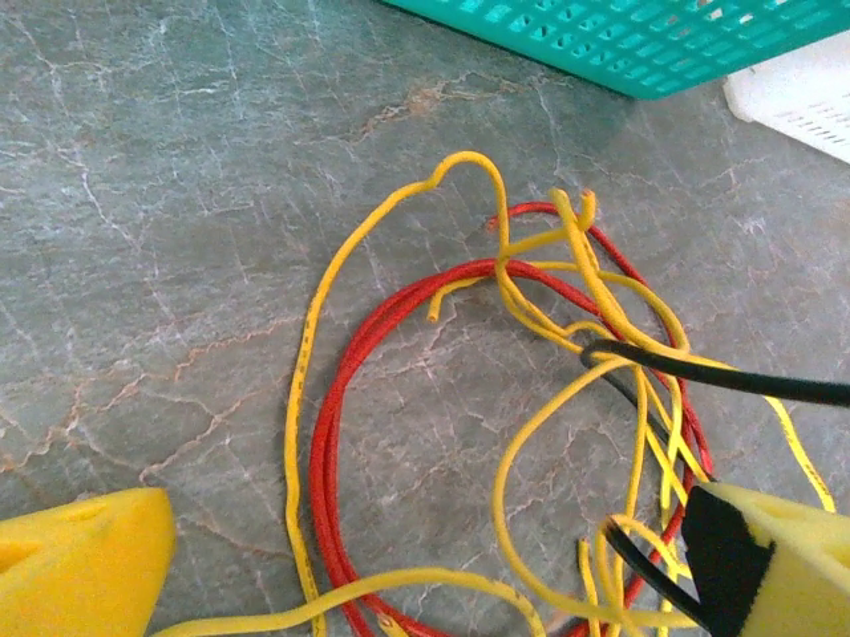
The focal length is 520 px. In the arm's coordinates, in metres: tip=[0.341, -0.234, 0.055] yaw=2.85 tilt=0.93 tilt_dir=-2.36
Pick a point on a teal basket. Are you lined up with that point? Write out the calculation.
Teal basket: at (647, 49)
Where the gripper would land if it went straight down: (338, 510)
Offset right in the picture ≈ 0.105 m
Offset up in the picture ≈ 0.167 m
Picture right, in the arm's axes = (cos(yaw), sin(yaw)) = (cos(2.85), sin(2.85)) = (-0.958, 0.287)
Picture up, in the arm's axes = (-sin(yaw), cos(yaw)) = (-0.287, -0.958)
Move = offset right × picture right + offset up × picture up = 0.105 × (-0.958, 0.287) + 0.167 × (-0.287, -0.958) = (-0.149, -0.130) m
Target = tip + move = (0.341, -0.234) + (-0.149, -0.130) = (0.192, -0.364) m
Length of the move = √((-0.149)² + (-0.130)²) = 0.198 m
Lined up (within 0.02 m)? 0.198 ≥ 0.02, so no
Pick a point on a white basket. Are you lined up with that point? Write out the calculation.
White basket: at (794, 93)
Where the gripper would land if it went straight down: (338, 510)
Offset right in the picture ≈ 0.226 m
Offset up in the picture ≈ 0.199 m
Picture right, in the arm's axes = (cos(yaw), sin(yaw)) = (cos(2.85), sin(2.85)) = (-0.958, 0.287)
Picture up, in the arm's axes = (-sin(yaw), cos(yaw)) = (-0.287, -0.958)
Move = offset right × picture right + offset up × picture up = 0.226 × (-0.958, 0.287) + 0.199 × (-0.287, -0.958) = (-0.274, -0.126) m
Target = tip + move = (0.341, -0.234) + (-0.274, -0.126) = (0.067, -0.360) m
Length of the move = √((-0.274)² + (-0.126)²) = 0.302 m
Lined up (within 0.02 m)? 0.302 ≥ 0.02, so no
